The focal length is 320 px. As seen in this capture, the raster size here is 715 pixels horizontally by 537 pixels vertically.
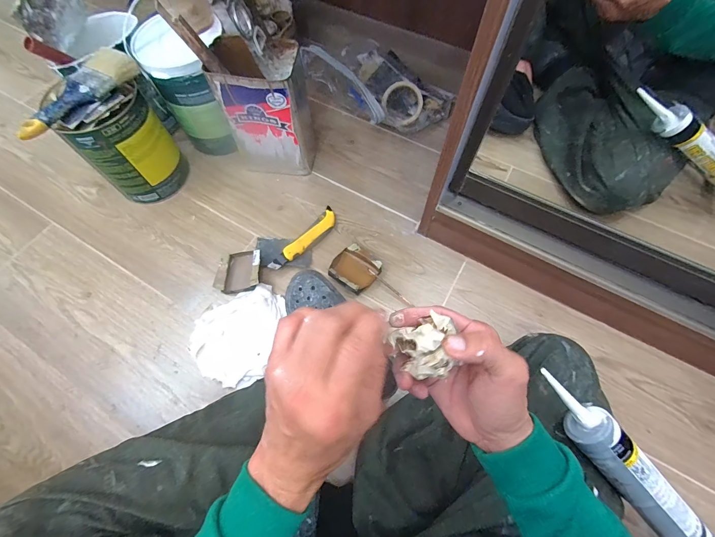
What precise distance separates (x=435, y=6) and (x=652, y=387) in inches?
39.39

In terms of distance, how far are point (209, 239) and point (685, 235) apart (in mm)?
1012

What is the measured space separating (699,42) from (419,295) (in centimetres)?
69.4

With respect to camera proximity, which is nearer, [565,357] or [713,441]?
[565,357]

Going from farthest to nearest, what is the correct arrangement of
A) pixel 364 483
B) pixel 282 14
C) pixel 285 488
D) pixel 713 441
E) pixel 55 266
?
pixel 282 14 > pixel 55 266 > pixel 713 441 > pixel 364 483 > pixel 285 488

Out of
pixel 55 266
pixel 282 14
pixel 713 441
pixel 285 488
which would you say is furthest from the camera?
pixel 282 14

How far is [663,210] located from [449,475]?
73.0 cm

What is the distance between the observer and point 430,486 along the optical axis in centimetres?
45.1

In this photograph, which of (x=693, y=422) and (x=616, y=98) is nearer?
(x=693, y=422)

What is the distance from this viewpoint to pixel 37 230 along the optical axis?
0.687 m

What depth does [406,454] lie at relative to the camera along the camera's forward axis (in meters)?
0.471

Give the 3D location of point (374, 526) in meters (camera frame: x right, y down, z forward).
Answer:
(0.023, 0.337, 0.421)

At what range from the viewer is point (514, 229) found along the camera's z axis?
0.565 m

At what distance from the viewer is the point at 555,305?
1.997ft

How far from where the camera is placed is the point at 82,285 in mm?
638

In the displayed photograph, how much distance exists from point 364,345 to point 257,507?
0.155 metres

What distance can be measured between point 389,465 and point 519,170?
666 mm

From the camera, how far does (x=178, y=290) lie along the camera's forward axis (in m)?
0.631

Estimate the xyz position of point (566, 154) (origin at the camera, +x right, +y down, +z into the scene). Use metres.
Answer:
(0.455, -0.247, 0.697)

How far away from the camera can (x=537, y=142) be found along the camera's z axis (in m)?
0.773

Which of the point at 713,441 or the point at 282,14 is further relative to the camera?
the point at 282,14

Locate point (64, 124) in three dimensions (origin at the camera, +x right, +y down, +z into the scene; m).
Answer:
(-0.502, -0.248, 0.551)

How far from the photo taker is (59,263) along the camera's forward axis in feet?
2.155
